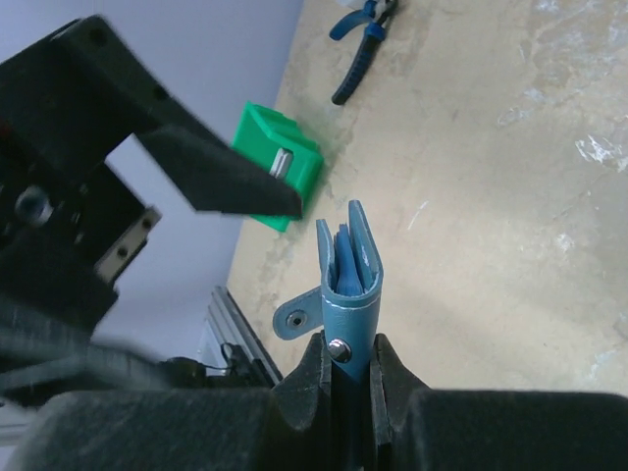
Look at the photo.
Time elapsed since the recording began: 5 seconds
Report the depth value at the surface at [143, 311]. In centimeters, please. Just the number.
85.2

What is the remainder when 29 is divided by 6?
Five

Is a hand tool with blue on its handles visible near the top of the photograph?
Yes, it is.

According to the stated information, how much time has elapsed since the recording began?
Five seconds have elapsed since the recording began.

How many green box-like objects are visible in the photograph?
One

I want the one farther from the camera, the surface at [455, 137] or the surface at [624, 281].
surface at [455, 137]

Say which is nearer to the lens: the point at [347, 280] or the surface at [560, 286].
point at [347, 280]

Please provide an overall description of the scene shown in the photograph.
The view looks past dark gripper parts towards a worn, beige surface with pale scuffs. A blue-grey, folded item with a snap-like fastener is held upright near the centre. A green box-like object and a hand tool lie further away, beside a pale grey area on the left.

